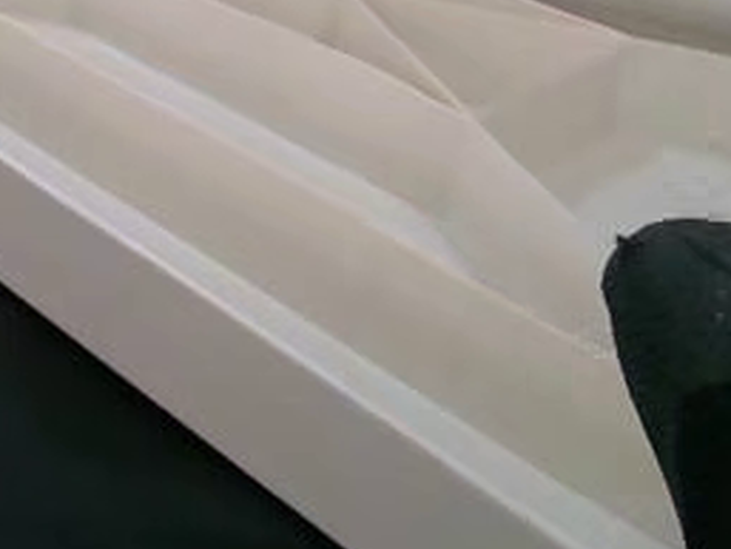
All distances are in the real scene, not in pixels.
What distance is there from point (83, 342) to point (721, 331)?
179 mm

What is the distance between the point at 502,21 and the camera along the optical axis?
34.5cm

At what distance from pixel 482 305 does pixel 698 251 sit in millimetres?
131

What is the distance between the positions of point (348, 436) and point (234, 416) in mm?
27

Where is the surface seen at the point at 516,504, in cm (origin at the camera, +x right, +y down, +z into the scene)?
(2.3, 3.6, 19.6)

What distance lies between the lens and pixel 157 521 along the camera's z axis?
0.226m

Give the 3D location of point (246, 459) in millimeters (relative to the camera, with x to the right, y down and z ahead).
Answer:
(-24, 36, 230)

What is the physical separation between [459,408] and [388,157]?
0.082 meters

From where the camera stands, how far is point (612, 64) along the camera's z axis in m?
0.342

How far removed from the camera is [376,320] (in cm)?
24.3

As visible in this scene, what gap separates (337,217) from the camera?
246mm

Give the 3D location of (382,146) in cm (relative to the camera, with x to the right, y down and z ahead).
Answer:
(0.4, -3.2, 29.2)

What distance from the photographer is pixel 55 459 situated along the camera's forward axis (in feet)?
0.765

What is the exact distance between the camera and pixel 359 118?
29.5 cm

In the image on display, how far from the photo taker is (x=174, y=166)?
26.6 cm

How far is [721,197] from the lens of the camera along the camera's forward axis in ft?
1.069
